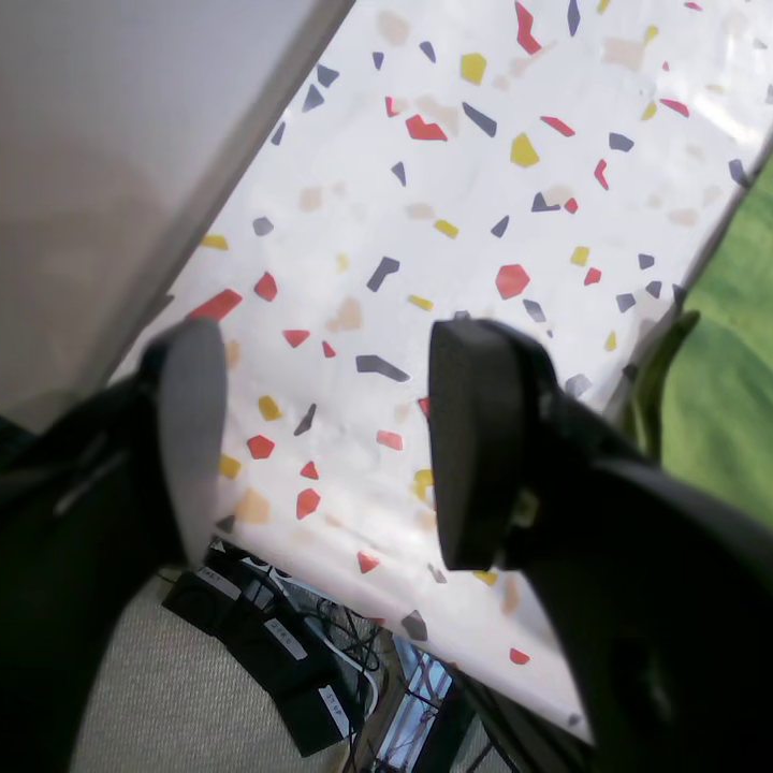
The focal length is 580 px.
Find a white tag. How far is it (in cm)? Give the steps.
Position in the image: (324, 690)
Endpoints: (323, 686), (348, 733)
Size in pixels = √((348 - 323)² + (733 - 686)²) = 53 px
Physical size ≈ 8.4 cm
Distance from the camera = focal length · physical size / size in pixels = 580 · 8.4 / 53 = 91.9 cm
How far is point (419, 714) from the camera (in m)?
0.93
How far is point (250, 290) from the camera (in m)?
0.20
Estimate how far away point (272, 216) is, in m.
0.20
